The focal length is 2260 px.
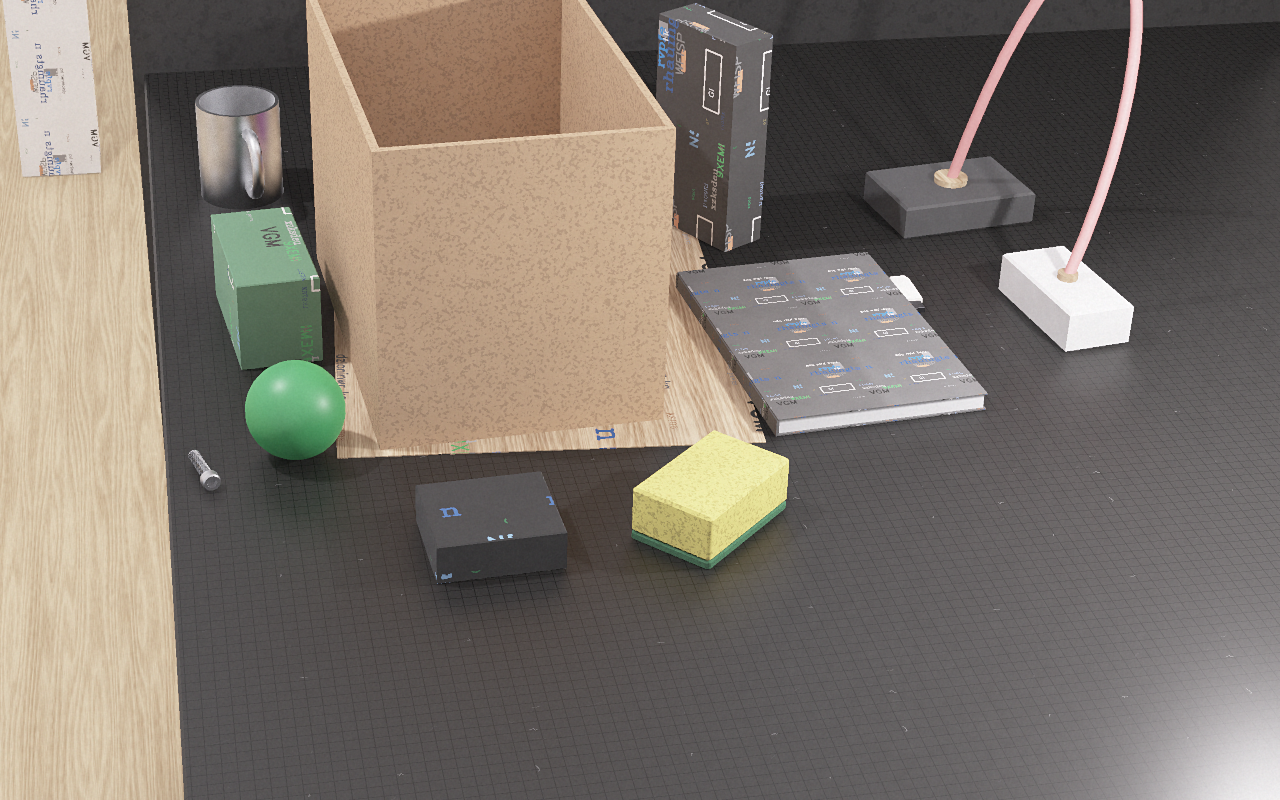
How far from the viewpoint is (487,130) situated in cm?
176.0

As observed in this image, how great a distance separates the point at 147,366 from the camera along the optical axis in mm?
3295

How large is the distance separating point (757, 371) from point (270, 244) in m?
0.367

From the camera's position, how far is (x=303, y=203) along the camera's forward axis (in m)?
1.868

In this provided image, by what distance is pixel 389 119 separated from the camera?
1.734m

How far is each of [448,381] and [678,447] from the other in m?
0.165

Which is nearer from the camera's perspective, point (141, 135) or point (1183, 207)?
point (1183, 207)

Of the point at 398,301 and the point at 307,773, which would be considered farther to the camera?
the point at 398,301

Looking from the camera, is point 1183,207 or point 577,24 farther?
point 1183,207

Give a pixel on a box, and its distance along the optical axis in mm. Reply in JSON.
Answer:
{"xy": [267, 287], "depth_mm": 1596}

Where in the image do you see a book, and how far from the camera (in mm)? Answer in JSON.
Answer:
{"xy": [827, 343], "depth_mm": 1658}

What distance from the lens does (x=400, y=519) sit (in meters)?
1.460

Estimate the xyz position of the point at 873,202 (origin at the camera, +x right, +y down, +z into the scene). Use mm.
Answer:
(196, -166, 1890)

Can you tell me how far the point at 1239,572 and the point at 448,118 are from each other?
696 millimetres

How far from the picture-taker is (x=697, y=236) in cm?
183.1

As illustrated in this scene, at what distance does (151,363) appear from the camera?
330.3cm

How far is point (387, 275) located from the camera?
1.468 metres

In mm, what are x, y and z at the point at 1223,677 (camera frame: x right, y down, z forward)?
(347, 165, 1342)

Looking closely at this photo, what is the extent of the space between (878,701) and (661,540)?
7.70 inches
